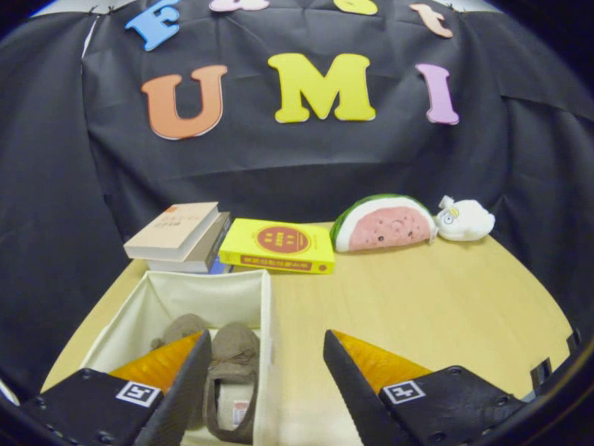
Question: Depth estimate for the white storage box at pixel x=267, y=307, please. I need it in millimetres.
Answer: 245

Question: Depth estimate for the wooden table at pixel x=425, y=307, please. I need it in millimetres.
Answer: 419

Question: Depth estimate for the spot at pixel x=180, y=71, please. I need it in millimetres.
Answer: 661

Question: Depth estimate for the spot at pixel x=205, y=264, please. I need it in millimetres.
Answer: 492

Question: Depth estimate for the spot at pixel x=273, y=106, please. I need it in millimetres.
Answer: 750

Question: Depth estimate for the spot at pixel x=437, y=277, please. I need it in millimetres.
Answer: 511

